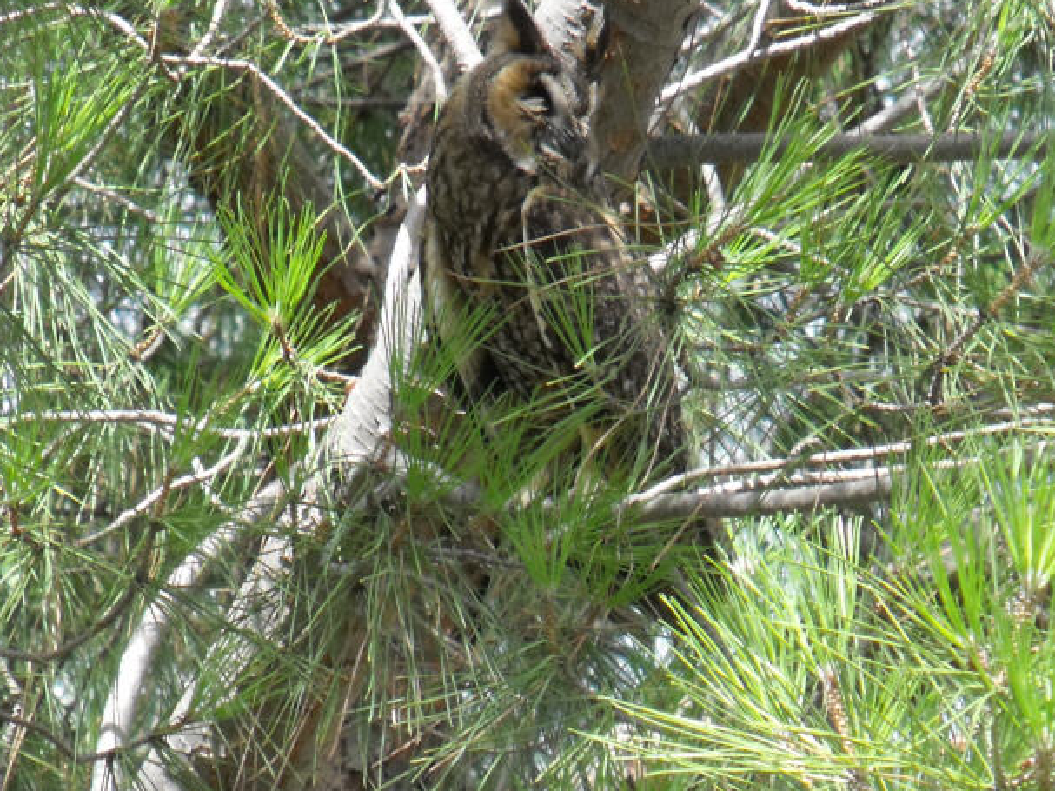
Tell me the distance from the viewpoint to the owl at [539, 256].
Depth: 150.2 centimeters.
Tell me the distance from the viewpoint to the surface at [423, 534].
Depth: 148.3 centimeters.
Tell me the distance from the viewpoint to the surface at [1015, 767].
Depth: 111.4 centimeters.
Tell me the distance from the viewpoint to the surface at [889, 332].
Depth: 154.0 centimeters.
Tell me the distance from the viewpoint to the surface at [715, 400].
Depth: 152.8 centimeters.
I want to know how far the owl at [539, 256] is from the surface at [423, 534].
~19.7 centimeters
